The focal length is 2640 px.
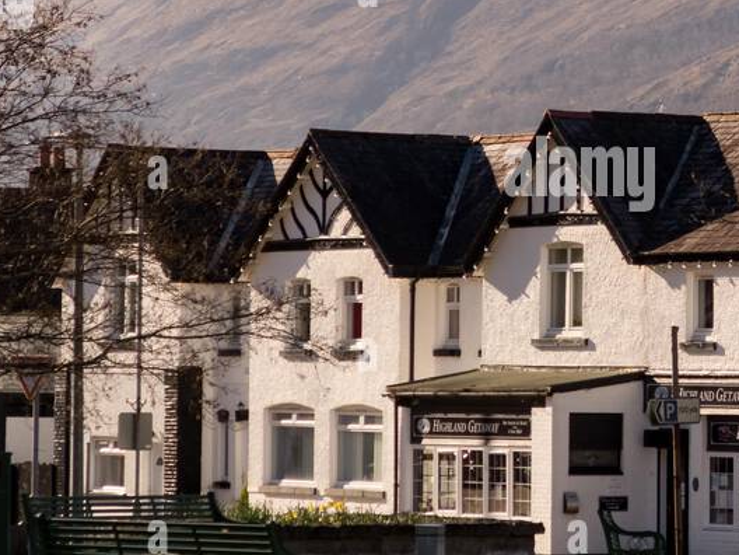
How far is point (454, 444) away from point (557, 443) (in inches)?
134

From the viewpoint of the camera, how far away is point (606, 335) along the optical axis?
54.8 m

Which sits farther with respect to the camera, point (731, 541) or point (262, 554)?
point (731, 541)

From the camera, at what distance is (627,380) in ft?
175

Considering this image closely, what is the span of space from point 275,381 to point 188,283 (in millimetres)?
3148

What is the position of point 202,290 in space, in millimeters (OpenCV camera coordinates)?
(-3984, 316, 63560)

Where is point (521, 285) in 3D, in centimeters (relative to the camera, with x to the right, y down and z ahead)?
(328, 17, 5693)

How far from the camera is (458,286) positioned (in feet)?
193

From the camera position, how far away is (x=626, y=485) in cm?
5329

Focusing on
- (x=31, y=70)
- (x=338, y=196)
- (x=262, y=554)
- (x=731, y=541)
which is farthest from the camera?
(x=338, y=196)

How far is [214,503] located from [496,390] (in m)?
19.9

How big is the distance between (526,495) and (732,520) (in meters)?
4.26

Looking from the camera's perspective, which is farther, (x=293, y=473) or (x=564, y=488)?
(x=293, y=473)

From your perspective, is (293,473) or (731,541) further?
(293,473)

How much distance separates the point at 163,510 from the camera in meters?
35.3

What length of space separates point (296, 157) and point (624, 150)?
368 inches

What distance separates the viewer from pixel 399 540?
32.2 meters

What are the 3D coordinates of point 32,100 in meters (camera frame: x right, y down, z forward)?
(-4.85, -2.56, 38.60)

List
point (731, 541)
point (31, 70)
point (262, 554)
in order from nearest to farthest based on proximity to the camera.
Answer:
1. point (262, 554)
2. point (31, 70)
3. point (731, 541)

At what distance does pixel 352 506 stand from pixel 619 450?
7427 millimetres

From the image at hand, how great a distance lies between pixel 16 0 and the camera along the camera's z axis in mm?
44262

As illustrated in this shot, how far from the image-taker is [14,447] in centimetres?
6939

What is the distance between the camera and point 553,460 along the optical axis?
52.3 meters
